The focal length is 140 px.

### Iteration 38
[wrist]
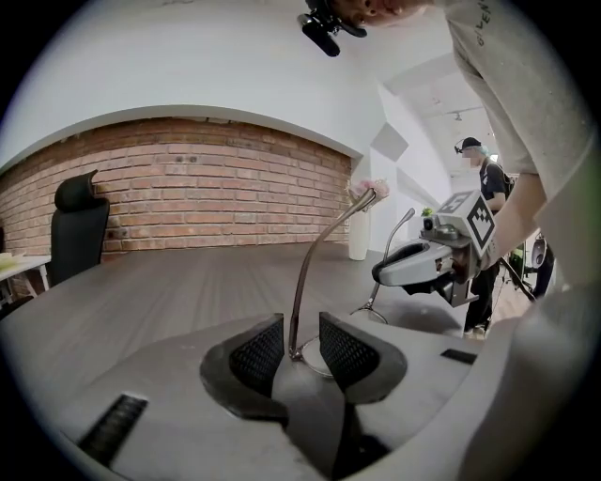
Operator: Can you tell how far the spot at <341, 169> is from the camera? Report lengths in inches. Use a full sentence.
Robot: The spot at <341, 169> sits 40.4 in from the camera.
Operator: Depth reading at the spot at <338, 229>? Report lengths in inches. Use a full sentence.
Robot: In camera coordinates, the spot at <338, 229> has a depth of 42.3 in.
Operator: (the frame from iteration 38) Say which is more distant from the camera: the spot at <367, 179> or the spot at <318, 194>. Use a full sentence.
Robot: Of the spot at <367, 179> and the spot at <318, 194>, the one farther from the camera is the spot at <318, 194>.
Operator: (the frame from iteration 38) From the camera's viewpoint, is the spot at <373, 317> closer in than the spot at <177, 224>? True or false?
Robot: true

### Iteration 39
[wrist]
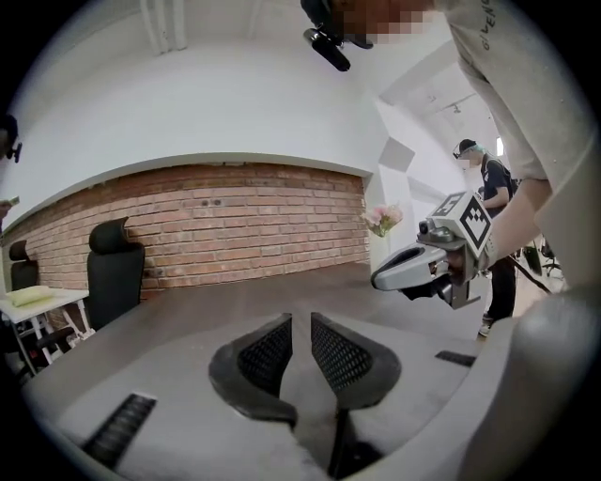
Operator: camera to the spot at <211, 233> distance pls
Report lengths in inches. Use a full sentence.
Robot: Along the camera's viewing axis, the spot at <211, 233> is 27.7 in out.

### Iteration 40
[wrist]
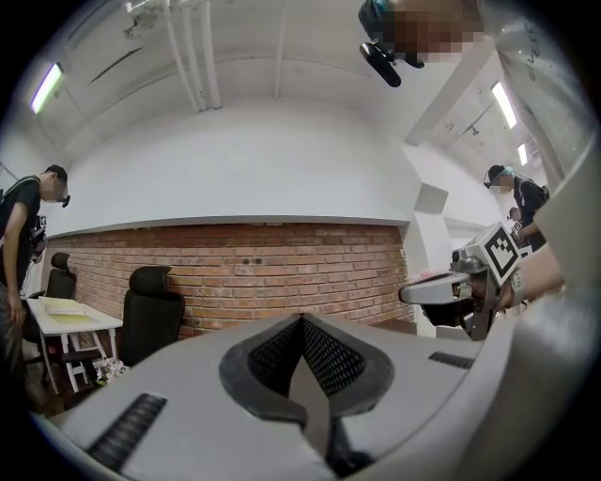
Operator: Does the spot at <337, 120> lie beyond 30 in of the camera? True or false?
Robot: true
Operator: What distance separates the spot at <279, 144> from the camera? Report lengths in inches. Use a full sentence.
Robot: The distance between the camera and the spot at <279, 144> comes out to 37.9 in.
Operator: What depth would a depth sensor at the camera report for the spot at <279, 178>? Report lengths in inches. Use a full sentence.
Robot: As far as I can tell, the spot at <279, 178> is 33.7 in from the camera.
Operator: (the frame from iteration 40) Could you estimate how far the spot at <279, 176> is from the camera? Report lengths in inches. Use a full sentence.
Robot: The camera is separated from the spot at <279, 176> by 33.9 in.
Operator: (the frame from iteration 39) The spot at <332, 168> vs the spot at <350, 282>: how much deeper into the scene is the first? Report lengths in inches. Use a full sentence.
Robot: Measured from the camera, the spot at <332, 168> sits behind the spot at <350, 282> by 13.4 in.
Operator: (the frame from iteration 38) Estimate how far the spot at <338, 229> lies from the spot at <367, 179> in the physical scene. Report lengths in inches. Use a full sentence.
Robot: The real-world distance between the spot at <367, 179> and the spot at <338, 229> is approximately 24.7 in.
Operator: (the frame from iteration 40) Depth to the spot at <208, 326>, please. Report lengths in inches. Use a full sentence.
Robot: The spot at <208, 326> has a depth from the camera of 25.5 in.
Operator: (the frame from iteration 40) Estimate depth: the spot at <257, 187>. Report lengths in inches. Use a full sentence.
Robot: The spot at <257, 187> has a depth from the camera of 31.9 in.
